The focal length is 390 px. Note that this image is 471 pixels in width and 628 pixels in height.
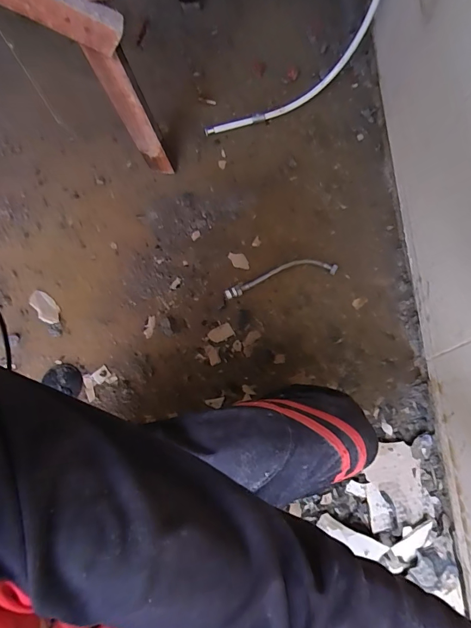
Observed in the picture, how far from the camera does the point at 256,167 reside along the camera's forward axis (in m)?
0.89

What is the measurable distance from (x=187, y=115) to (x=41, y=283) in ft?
1.72

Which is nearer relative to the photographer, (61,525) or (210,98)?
(61,525)

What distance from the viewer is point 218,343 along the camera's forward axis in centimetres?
78.4

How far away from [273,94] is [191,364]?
2.221 ft

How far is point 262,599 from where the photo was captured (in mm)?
201

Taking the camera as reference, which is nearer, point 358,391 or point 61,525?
point 61,525

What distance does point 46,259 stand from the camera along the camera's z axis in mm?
840

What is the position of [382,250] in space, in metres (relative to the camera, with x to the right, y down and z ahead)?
(0.313, -0.136, 0.823)

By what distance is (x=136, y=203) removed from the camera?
2.876 ft

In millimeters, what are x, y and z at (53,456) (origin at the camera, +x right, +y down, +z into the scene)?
(-82, 64, 175)

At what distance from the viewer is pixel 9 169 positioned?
885 mm

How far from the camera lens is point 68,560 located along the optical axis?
0.565 feet

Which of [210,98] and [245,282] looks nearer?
[245,282]

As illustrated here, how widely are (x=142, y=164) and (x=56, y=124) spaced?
201 mm

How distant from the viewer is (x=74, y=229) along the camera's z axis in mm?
856

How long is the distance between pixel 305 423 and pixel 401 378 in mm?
335

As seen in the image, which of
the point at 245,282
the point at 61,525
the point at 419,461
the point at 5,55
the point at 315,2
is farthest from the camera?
the point at 315,2

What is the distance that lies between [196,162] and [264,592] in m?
0.84

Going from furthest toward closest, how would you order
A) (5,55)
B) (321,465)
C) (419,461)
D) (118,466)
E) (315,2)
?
1. (315,2)
2. (5,55)
3. (419,461)
4. (321,465)
5. (118,466)

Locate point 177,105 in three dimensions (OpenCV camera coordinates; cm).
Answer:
(-14.5, -51.6, 95.5)

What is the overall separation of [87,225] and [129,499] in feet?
2.53

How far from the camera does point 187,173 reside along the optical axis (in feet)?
2.87
